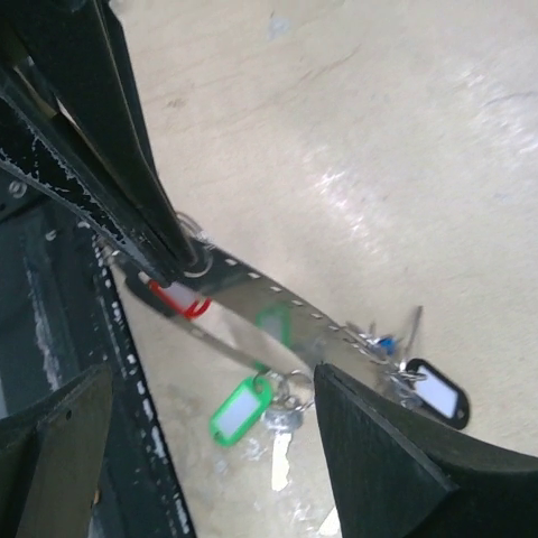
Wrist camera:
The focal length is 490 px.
Compared with the green tag at (239, 414), the dark key tag at (443, 397) sits to the right in the photo.
In the photo, the silver key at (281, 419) appears, relative to the dark key tag at (443, 397), more to the left.
